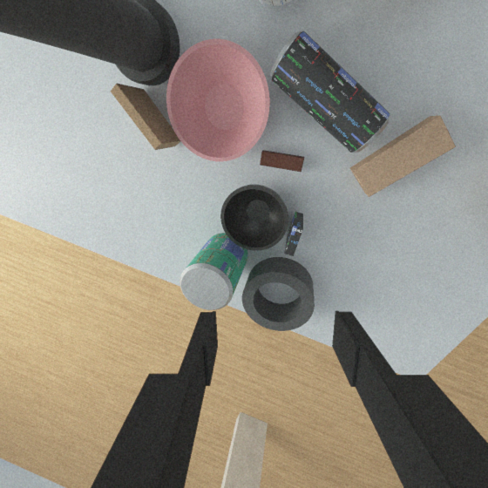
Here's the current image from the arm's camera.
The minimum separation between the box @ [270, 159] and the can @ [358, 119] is 4.1 cm.
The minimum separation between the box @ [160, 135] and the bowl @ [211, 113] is 1.4 cm.
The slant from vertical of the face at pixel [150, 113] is 0°.
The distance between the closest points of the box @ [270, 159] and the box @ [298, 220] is 5.9 cm.
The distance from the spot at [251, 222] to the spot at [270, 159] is 10.0 cm.
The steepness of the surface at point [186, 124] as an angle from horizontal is 48°.
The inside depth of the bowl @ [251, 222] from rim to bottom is 3.9 cm.
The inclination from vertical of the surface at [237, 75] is 45°.
